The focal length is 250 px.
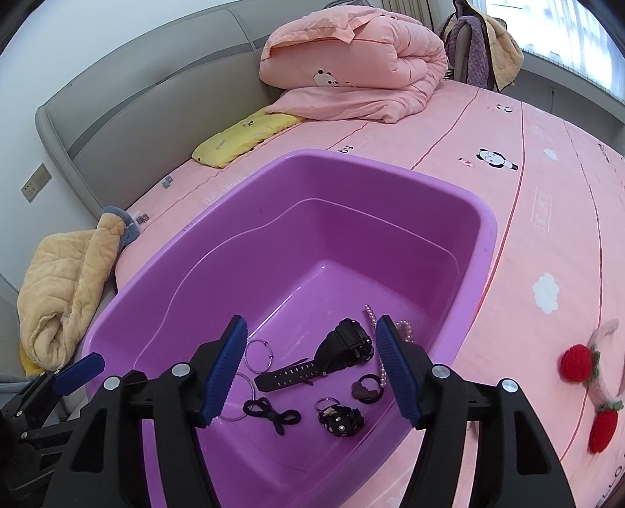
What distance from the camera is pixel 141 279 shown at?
204 millimetres

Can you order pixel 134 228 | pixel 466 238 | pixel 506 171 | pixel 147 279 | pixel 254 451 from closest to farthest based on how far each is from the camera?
pixel 466 238 → pixel 147 279 → pixel 254 451 → pixel 506 171 → pixel 134 228

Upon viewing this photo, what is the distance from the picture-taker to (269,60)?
762mm

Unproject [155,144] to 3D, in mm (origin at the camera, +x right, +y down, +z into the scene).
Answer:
(-588, -419, 740)

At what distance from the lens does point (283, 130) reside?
0.835 meters

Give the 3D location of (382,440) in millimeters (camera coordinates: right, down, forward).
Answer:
(32, 85, 88)

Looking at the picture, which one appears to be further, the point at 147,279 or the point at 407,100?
the point at 407,100

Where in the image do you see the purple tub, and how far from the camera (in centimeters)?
[487,229], 15.2 centimeters

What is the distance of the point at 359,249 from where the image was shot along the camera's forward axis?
33.0cm

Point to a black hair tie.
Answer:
(271, 412)

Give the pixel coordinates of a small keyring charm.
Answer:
(340,419)

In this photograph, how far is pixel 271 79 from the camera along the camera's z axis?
2.755ft

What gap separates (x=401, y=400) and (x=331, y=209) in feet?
0.870

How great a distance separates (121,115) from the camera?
0.589 m

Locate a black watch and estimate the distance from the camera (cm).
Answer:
(334, 352), 24.9 cm

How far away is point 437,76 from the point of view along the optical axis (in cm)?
81.6

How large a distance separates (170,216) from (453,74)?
1.600 m

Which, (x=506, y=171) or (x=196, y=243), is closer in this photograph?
(x=196, y=243)

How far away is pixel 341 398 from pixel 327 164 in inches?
10.70

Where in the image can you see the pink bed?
(555, 213)

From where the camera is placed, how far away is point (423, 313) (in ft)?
0.990

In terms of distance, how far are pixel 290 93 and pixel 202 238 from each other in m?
0.841
